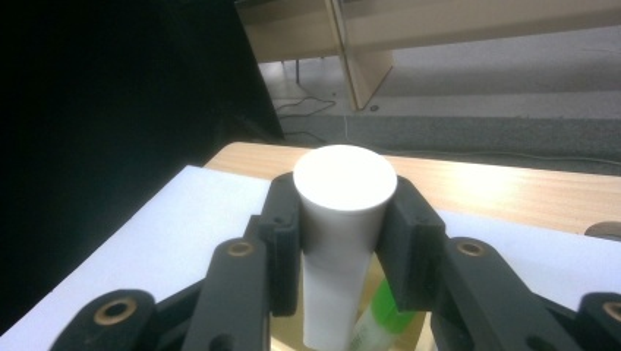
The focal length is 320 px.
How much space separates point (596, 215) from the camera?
28.5cm

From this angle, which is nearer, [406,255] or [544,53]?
[406,255]

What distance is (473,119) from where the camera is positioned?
1470mm

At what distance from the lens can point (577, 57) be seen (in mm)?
1593

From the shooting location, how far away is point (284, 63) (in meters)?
2.771

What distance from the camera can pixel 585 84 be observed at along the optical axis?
1.425 m

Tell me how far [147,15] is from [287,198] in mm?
1317

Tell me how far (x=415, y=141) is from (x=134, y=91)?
1.176 m

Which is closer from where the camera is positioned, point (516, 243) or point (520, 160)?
point (516, 243)

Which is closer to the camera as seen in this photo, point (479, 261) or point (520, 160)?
point (479, 261)

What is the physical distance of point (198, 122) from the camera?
4.364 feet

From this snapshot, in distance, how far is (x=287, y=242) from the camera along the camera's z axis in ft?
0.245

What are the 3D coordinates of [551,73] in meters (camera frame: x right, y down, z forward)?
(1.194, -0.508, 1.554)

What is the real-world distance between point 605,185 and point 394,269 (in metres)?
0.346

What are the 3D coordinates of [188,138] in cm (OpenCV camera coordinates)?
(-49.7, -15.8, 130.2)

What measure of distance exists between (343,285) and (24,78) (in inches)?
45.61

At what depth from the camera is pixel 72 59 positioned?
0.963 m

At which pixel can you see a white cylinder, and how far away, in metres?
[344,179], 0.090 metres
